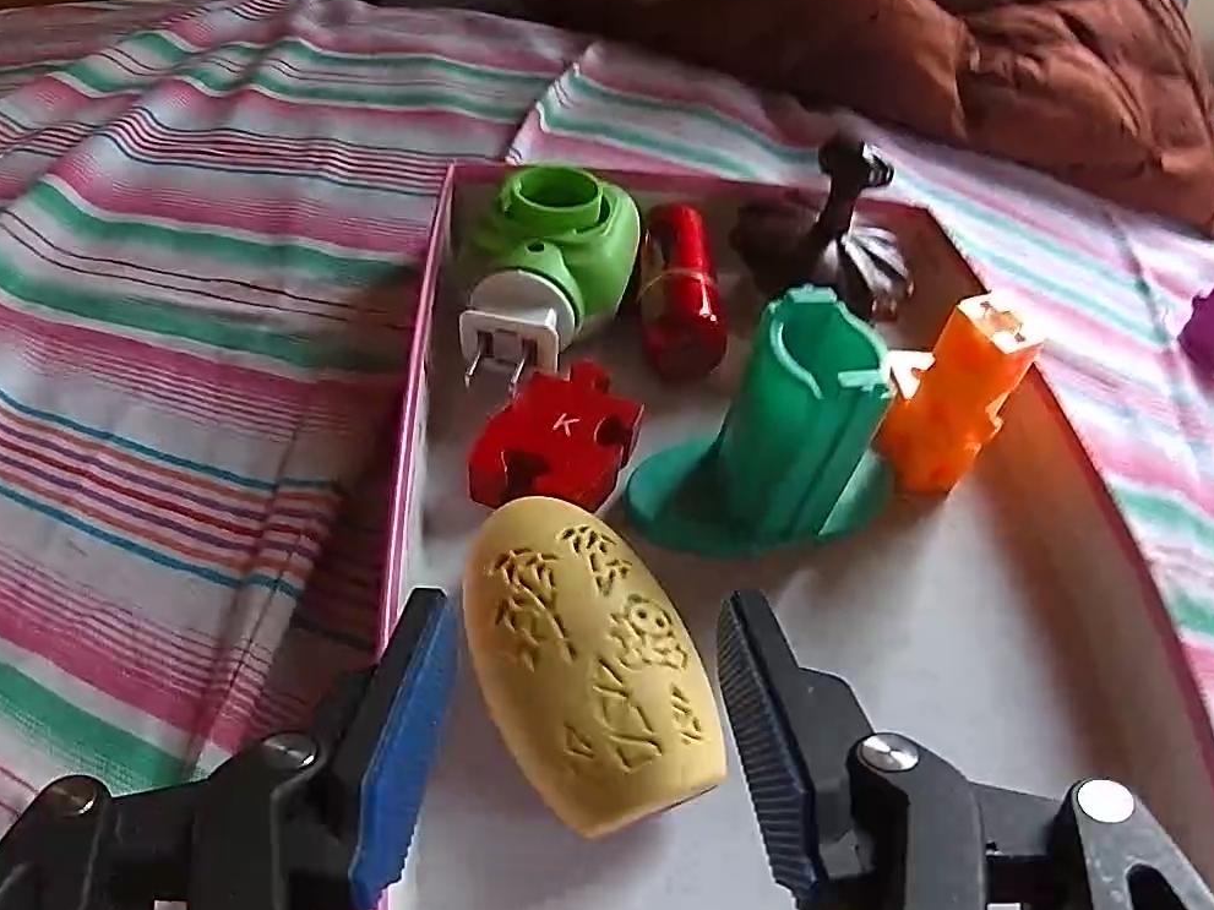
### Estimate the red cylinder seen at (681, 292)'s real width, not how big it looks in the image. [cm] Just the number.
2.5

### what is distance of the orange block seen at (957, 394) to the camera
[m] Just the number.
0.181

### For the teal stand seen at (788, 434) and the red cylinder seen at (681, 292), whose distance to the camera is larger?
red cylinder

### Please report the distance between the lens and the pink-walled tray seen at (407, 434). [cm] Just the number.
16.5

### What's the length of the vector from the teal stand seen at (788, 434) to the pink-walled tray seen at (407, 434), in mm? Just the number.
84

